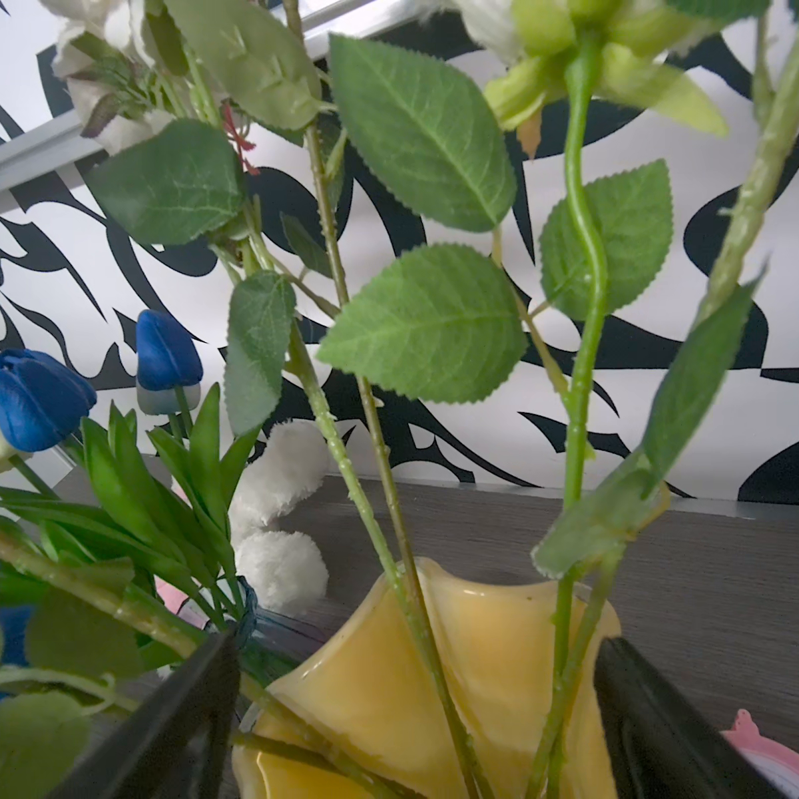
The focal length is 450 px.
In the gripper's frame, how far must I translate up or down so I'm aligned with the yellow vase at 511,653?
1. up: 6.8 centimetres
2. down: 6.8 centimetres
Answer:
2. down: 6.8 centimetres
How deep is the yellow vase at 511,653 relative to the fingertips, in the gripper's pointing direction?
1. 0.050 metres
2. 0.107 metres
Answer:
1. 0.050 metres
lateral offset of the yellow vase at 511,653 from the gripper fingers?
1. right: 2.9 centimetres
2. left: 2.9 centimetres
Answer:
1. right: 2.9 centimetres
